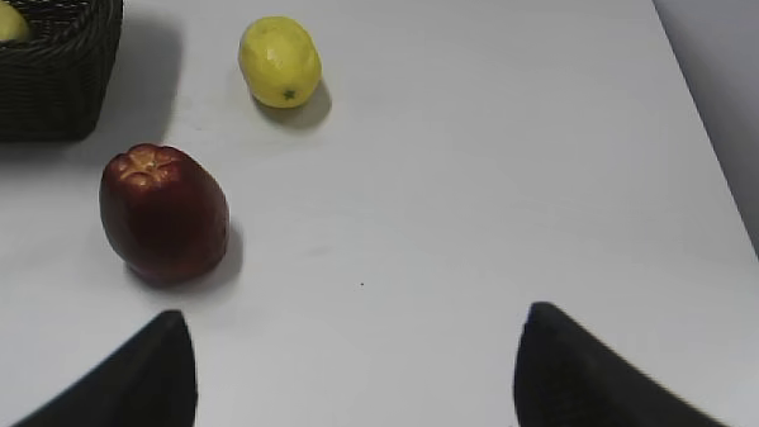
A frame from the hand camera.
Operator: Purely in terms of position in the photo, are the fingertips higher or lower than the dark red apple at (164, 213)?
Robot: lower
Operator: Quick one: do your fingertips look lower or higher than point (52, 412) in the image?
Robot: higher
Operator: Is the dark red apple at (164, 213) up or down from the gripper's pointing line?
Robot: down
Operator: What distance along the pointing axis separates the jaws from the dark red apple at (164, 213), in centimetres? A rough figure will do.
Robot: around 22 cm
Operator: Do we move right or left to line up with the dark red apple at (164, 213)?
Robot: left
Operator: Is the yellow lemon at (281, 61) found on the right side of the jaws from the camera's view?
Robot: no
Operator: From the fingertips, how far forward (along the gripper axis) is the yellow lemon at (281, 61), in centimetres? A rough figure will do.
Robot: around 35 cm
